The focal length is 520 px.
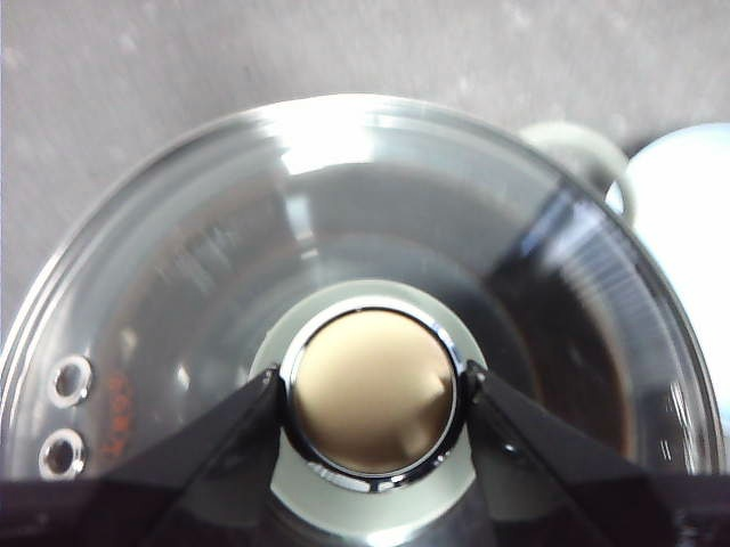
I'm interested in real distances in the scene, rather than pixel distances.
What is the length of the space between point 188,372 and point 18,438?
0.048 m

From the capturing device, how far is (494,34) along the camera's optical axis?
395mm

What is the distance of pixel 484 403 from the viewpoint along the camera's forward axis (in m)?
0.108

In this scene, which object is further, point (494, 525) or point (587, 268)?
point (587, 268)

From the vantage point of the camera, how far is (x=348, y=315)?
0.388 ft

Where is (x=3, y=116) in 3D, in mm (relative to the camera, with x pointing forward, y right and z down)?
(362, -258, -110)

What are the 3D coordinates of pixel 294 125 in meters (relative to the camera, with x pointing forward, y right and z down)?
(0.167, -0.025, -0.048)

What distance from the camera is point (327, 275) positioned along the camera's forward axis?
0.177m

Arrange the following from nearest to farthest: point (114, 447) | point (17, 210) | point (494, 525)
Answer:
point (494, 525) → point (114, 447) → point (17, 210)

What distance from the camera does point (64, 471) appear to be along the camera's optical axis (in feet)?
0.483

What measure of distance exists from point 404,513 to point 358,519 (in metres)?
0.011

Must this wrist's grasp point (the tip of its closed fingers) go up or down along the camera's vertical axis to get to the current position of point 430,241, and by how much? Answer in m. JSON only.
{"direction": "up", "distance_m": 0.041}

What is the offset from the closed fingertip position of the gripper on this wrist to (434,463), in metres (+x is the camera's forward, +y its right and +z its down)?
(-0.011, 0.012, 0.011)

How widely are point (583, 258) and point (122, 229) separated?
146 mm

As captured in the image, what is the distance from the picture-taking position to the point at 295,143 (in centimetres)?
16.8

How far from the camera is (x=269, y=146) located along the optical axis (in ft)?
0.548

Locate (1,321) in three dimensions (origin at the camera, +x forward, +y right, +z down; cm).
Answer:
(32.5, -23.2, 3.0)

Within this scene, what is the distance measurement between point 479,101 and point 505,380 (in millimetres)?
262

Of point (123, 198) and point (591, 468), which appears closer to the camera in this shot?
point (591, 468)

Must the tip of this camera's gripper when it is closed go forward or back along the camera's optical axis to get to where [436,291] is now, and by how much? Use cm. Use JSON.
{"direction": "forward", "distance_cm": 5.4}

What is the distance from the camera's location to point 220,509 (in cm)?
8.9

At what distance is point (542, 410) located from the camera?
4.02 inches

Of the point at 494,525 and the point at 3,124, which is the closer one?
the point at 494,525

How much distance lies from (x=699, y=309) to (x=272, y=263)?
296 millimetres

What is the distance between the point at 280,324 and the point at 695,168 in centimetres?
34.8

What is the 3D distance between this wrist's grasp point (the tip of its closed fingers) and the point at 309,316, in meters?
0.025

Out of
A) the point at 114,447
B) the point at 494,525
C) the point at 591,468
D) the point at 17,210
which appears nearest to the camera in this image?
the point at 591,468
